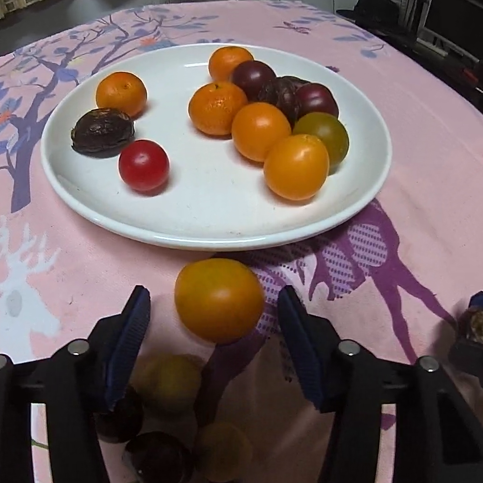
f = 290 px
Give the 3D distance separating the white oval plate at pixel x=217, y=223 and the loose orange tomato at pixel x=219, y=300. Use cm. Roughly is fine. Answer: Around 6 cm
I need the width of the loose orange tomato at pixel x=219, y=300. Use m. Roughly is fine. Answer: Around 0.04 m
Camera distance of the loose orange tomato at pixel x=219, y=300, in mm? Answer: Around 110 mm
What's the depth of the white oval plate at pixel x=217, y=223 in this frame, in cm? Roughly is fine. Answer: Around 16 cm
